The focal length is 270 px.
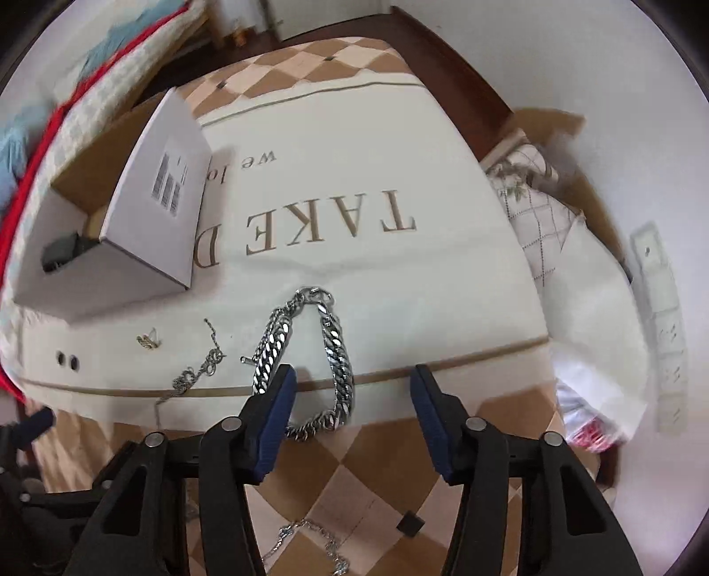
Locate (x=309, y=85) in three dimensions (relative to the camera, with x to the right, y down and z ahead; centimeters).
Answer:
(-3.9, -19.4, 18.7)

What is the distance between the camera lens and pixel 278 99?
0.604ft

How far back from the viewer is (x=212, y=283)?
14.4 cm

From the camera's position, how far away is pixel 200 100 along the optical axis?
20.0 centimetres

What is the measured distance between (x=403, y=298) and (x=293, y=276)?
5.7 centimetres

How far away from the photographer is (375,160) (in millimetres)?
157

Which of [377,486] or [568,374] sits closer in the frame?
[377,486]

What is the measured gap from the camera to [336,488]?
0.113 metres

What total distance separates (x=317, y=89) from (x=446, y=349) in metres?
0.229

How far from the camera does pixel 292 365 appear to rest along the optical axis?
130 millimetres

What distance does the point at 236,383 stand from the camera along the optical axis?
5.09 inches

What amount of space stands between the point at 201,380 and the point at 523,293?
0.185 m

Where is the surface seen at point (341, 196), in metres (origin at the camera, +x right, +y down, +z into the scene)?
(-0.006, -0.061, 0.152)

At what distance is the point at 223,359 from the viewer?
5.22 inches

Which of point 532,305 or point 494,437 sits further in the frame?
point 532,305

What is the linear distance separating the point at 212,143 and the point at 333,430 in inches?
8.94

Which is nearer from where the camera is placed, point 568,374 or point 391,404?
point 391,404

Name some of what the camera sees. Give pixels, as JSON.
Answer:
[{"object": "bracelet", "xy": [306, 355]}]
